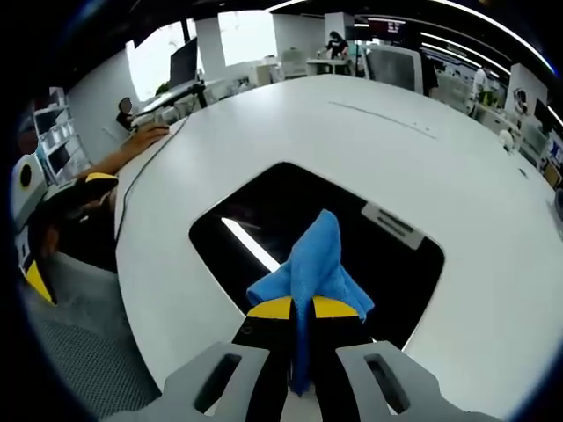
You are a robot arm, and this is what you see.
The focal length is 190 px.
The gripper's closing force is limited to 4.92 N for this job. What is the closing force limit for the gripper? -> The closing force limit is 4.92 N.
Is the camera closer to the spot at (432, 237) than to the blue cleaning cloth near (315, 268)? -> nope
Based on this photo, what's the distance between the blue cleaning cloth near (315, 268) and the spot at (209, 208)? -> Approximately 14.5 centimetres.
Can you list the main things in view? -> There is a gripper with yellow tips, a blue cloth, a black panel, a white table, a person's arm, a monitor, windows and people in the background.
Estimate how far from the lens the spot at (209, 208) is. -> The camera is 20.0 centimetres from the spot at (209, 208).
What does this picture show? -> A gripper holds a blue cloth over a shiny black panel on a white table in an office-like room.
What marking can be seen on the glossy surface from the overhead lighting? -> A bright white streak of reflected light runs across it.
